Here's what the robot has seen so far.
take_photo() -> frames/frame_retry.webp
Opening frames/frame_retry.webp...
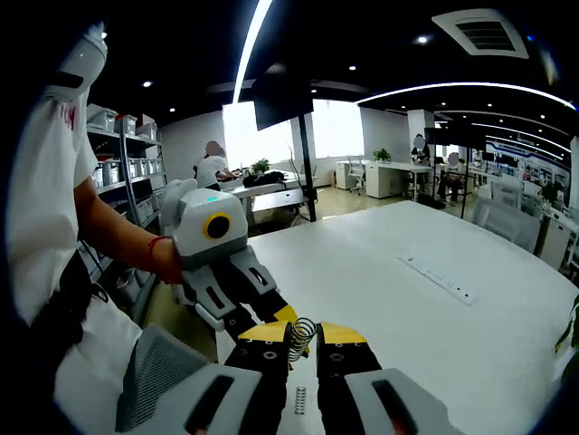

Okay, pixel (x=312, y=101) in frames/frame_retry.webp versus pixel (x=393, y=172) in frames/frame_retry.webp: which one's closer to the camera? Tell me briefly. I'd say pixel (x=312, y=101) in frames/frame_retry.webp.
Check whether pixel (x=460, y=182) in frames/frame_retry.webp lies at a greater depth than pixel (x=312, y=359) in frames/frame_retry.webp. yes
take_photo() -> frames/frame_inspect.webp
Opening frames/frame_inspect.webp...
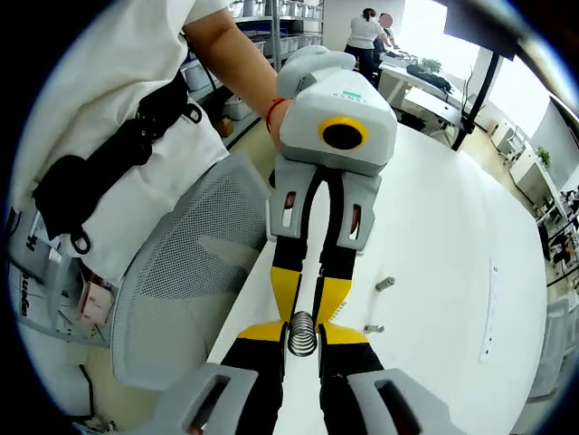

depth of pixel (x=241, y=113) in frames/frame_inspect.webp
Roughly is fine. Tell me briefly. Maybe 1.5 m.
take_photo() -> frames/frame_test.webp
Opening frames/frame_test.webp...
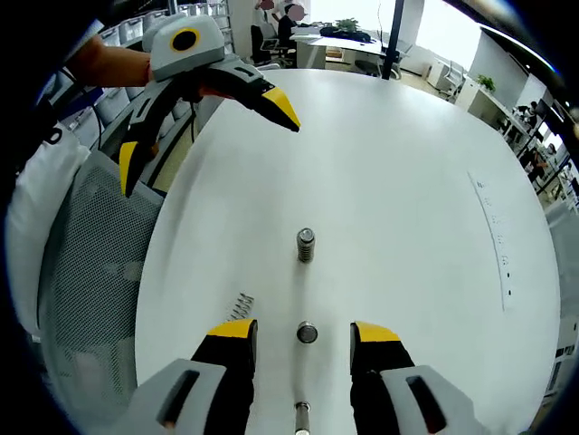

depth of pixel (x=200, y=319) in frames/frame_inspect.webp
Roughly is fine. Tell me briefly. It's roughly 0.3 m from the lens.
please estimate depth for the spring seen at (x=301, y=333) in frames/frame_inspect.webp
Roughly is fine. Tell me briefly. It's 0.1 m away.
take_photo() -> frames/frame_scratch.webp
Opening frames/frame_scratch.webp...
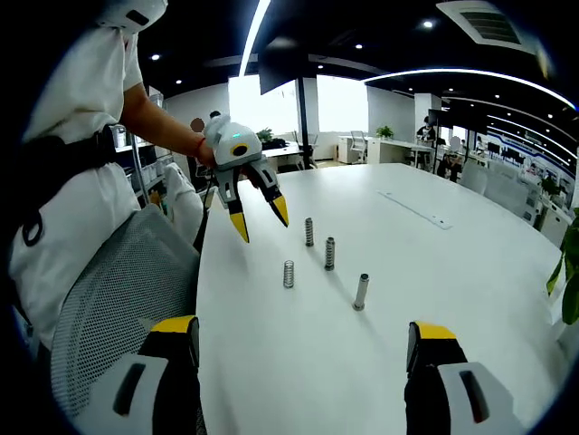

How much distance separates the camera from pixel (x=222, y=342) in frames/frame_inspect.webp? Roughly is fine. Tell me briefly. It's about 0.3 m away.
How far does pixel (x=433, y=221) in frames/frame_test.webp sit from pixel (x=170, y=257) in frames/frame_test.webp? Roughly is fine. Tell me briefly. That's roughly 0.4 m.
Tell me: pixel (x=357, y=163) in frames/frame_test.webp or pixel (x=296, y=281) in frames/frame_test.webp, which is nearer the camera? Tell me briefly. Pixel (x=296, y=281) in frames/frame_test.webp is closer.
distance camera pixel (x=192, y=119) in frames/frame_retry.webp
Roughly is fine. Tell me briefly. It's roughly 3.4 m from the lens.
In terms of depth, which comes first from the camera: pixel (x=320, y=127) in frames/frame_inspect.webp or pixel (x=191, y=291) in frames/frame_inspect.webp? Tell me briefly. Should be pixel (x=320, y=127) in frames/frame_inspect.webp.
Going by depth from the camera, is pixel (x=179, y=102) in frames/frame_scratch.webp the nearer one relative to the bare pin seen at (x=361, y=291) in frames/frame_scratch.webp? no
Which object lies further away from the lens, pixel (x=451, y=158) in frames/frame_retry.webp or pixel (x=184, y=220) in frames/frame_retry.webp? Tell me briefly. Pixel (x=451, y=158) in frames/frame_retry.webp, I'd say.
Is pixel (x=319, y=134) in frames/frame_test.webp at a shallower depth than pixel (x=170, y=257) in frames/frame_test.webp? no
